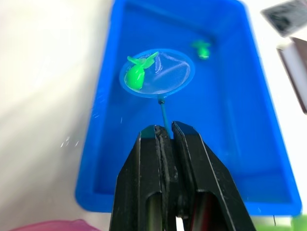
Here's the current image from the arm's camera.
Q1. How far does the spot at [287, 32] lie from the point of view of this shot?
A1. 442 mm from the camera.

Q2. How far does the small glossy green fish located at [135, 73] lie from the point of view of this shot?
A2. 195 mm from the camera.

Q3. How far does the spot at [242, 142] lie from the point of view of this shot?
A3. 246 mm from the camera.

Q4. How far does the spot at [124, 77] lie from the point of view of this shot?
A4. 203 mm from the camera.

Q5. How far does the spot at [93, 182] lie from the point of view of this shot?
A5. 131 mm from the camera.

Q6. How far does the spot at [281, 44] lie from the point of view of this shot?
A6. 419 mm from the camera.

